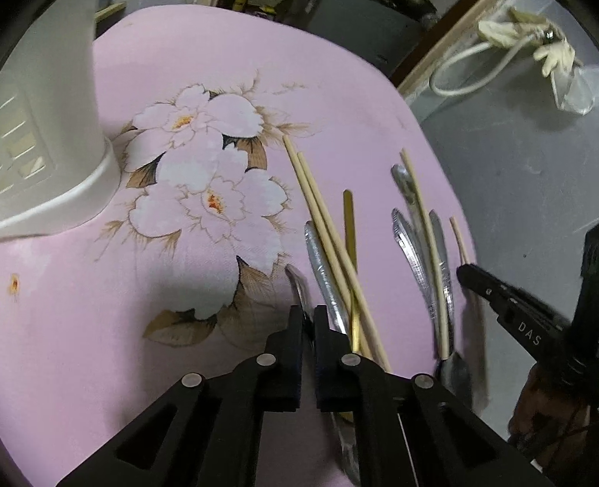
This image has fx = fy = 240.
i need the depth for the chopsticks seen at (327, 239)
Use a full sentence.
The distance from the camera to the chopsticks seen at (327, 239) is 14.6 centimetres.

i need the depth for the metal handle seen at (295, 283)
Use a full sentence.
The distance from the camera to the metal handle seen at (295, 283) is 13.0 centimetres.

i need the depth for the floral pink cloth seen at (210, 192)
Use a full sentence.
The distance from the camera to the floral pink cloth seen at (210, 192) is 12.5 centimetres.

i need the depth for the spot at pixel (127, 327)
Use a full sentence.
The distance from the camera to the spot at pixel (127, 327) is 8.4 centimetres.

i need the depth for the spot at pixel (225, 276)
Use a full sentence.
The distance from the camera to the spot at pixel (225, 276) is 11.2 centimetres.

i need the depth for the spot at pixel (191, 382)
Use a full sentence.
The distance from the camera to the spot at pixel (191, 382) is 6.2 centimetres.

